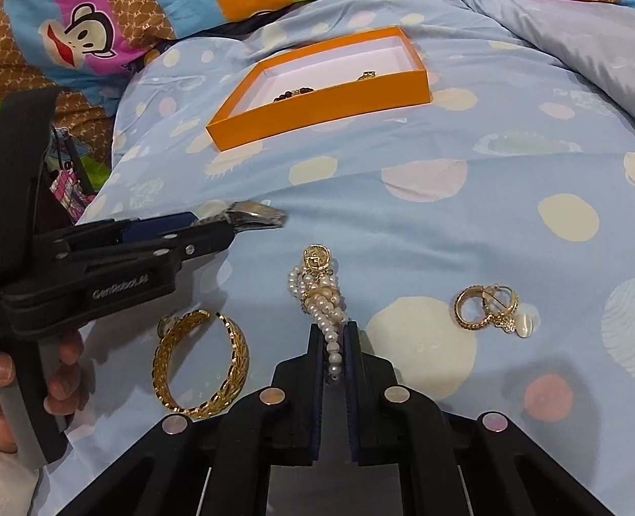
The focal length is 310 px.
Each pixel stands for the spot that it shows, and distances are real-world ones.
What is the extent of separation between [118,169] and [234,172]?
325 millimetres

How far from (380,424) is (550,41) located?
1.280 ft

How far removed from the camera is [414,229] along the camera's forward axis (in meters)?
0.15

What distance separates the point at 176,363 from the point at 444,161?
191 millimetres

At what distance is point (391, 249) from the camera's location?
0.480ft

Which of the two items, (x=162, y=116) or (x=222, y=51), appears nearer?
(x=222, y=51)

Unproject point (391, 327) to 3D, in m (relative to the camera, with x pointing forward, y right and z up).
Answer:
(0.124, 0.030, -0.028)

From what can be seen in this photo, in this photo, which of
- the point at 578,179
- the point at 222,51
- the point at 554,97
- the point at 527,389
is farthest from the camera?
the point at 222,51

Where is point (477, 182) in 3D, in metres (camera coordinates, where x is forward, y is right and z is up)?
(0.153, 0.087, 0.041)

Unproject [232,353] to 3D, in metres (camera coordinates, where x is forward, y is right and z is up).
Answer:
(0.143, -0.041, -0.045)

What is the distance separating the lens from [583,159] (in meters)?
0.14

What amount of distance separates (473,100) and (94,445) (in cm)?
36.5

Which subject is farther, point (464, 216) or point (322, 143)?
point (322, 143)

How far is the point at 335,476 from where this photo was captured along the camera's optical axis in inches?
3.70

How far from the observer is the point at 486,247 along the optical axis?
12.8 cm

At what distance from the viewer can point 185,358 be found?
0.494 feet

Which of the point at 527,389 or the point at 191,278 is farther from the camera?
the point at 191,278

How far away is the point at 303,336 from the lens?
136 millimetres

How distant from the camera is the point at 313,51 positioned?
0.37 metres

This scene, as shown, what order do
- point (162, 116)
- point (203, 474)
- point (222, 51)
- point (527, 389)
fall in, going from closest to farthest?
point (203, 474) < point (527, 389) < point (222, 51) < point (162, 116)

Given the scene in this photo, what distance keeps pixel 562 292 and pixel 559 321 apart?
14mm

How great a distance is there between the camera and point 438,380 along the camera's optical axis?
0.10 m

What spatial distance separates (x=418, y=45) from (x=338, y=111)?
198mm
